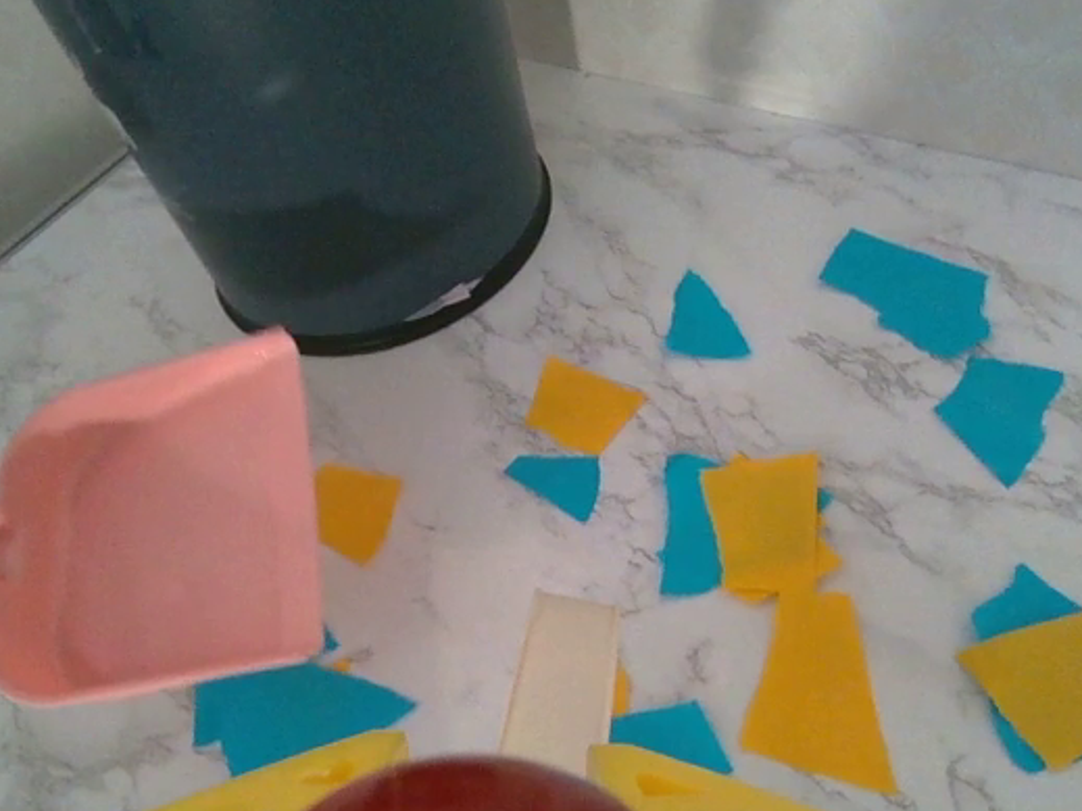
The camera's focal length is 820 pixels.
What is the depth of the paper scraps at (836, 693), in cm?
33.7
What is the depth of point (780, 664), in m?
0.336
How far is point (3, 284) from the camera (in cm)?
61.3
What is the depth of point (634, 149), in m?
0.540
